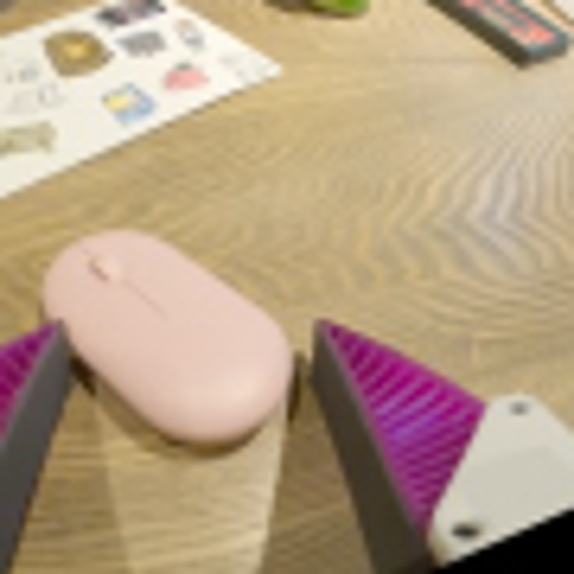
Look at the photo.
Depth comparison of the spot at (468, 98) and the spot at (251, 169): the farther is the spot at (468, 98).
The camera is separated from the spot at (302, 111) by 309 mm.
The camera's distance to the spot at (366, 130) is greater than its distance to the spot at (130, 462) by 123 mm.
